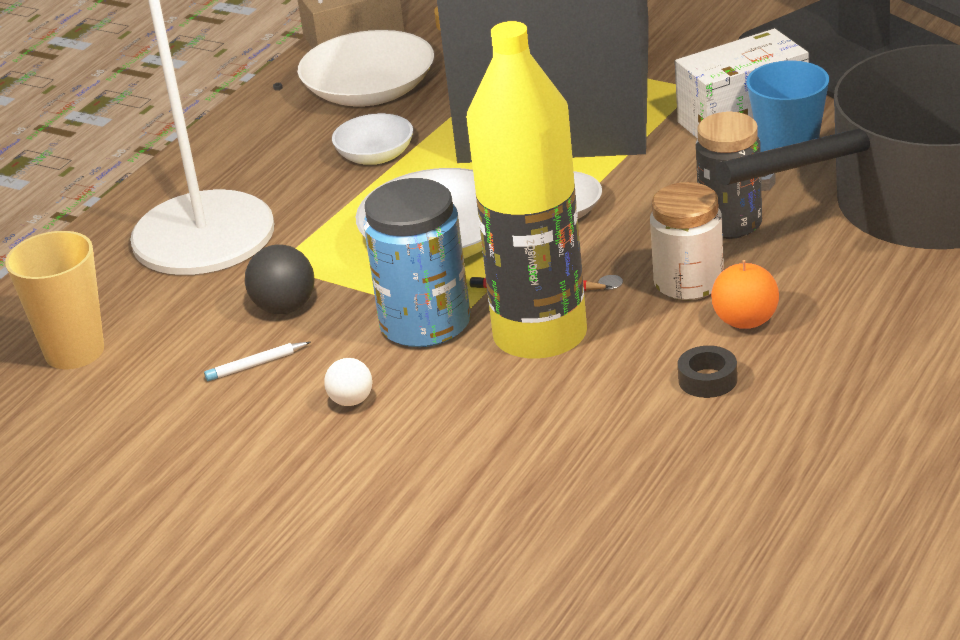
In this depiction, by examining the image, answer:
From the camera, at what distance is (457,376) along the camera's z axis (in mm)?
1840

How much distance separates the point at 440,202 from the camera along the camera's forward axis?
182.5 cm

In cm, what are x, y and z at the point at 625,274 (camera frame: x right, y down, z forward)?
(14.0, -4.4, 194.8)

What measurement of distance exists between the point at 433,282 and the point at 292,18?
2.82 m

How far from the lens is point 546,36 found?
205.8 cm

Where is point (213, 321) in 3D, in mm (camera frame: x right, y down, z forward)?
(-256, 1, 1953)

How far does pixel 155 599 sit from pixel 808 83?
0.89m

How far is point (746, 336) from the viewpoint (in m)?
1.85

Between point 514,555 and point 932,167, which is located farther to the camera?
point 932,167

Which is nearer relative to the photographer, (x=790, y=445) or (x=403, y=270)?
(x=790, y=445)

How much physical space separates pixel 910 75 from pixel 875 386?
1.366 feet

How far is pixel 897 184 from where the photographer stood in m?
1.90

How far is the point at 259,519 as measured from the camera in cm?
170.2

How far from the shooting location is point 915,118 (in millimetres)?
2065

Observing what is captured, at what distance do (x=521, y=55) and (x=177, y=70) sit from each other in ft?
9.19

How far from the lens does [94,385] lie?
6.187 ft

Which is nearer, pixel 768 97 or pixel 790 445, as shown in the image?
pixel 790 445
